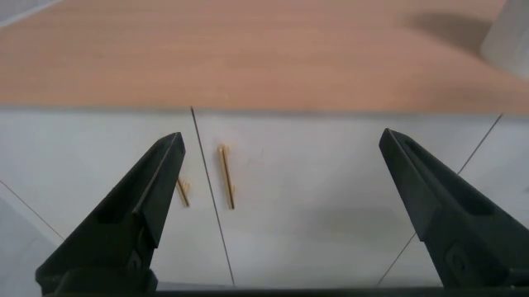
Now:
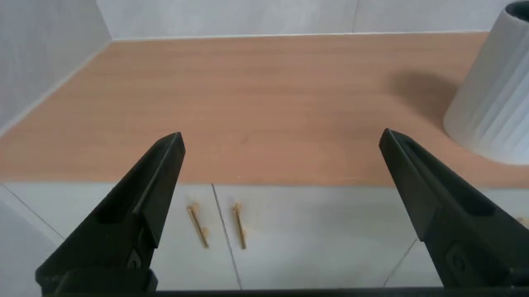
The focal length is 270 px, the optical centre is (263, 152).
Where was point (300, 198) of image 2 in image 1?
[303, 135]
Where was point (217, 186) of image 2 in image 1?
[199, 114]
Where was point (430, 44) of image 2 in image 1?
out of view
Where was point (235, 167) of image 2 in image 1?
[222, 88]
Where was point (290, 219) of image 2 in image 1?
[289, 169]
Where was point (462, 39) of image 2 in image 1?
out of view
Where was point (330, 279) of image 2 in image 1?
[332, 260]
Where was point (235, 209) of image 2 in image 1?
[221, 150]
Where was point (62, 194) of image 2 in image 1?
[6, 128]
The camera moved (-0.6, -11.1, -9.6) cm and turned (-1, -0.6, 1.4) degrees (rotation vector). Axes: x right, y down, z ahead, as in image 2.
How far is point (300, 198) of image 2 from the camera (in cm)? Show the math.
Same point in image 1: (303, 135)
Lens distortion: small
Without the rotation = (303, 135) rotated by (1, 0.6, -1.4) degrees = (305, 129)
Shift in y = 129 - 198 = -69 px
Pixels from centre = 129 - 152 = -23 px
Depth = (focal length × move down - pixels from centre × move ahead) / shift = (270 × (-11.1) - (-23) × (-9.6)) / (-69) = (-2997 - 220.8) / (-69) = -3217.8 / (-69) = 46.6 cm
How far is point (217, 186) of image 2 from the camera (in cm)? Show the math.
Same point in image 1: (199, 114)
Lens distortion: small
Without the rotation = (199, 114) rotated by (1, 0.6, -1.4) degrees = (201, 111)
Shift in y = 111 - 186 = -75 px
Pixels from centre = 111 - 152 = -41 px
Depth = (focal length × move down - pixels from centre × move ahead) / shift = (270 × (-11.1) - (-41) × (-9.6)) / (-75) = (-2997 - 393.6) / (-75) = -3390.6 / (-75) = 45.2 cm
